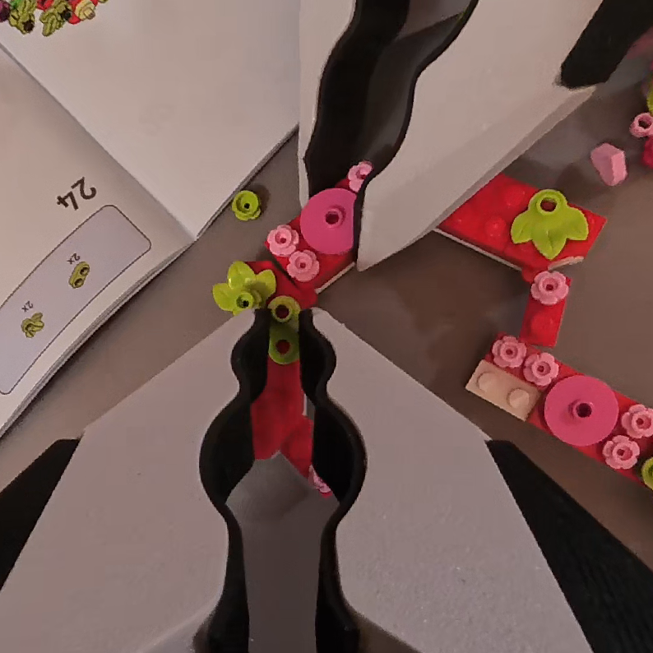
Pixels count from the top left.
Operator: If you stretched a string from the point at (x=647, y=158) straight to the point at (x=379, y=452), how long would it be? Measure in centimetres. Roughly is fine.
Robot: The real-world distance between the point at (x=647, y=158) and the point at (x=379, y=452) is approximately 11 centimetres.
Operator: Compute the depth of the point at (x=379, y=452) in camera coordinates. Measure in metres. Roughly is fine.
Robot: The camera is separated from the point at (x=379, y=452) by 0.09 metres.
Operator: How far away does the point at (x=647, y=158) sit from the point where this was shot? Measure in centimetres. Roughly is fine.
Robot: The point at (x=647, y=158) sits 16 centimetres from the camera.
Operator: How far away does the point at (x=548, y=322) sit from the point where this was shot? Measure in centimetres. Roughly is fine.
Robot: Relative to the camera, the point at (x=548, y=322) sits at a depth of 15 centimetres.
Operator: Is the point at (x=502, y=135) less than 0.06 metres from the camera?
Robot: No.
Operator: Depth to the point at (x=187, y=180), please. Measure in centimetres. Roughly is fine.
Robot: The point at (x=187, y=180) has a depth from the camera of 18 centimetres.
